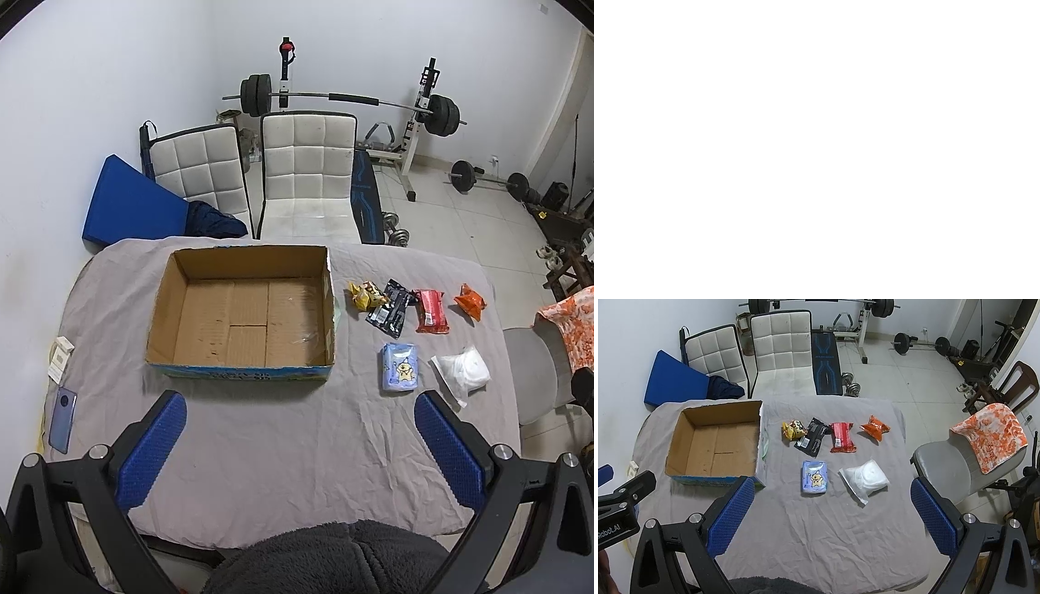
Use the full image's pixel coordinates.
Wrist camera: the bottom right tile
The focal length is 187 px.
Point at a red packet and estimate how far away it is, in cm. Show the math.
Pixel: (841, 437)
Edges: (843, 422), (843, 452)
Size in the image = 452 - 422 = 30 px
True size ≈ 10.4 cm
Distance from the camera = focal length * true size / size in the image = 187 * 10.4 / 30 = 64.8 cm
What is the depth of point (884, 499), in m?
0.53
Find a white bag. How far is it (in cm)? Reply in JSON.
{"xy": [866, 479], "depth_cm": 52.2}
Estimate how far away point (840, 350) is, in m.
2.22
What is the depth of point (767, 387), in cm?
117.9
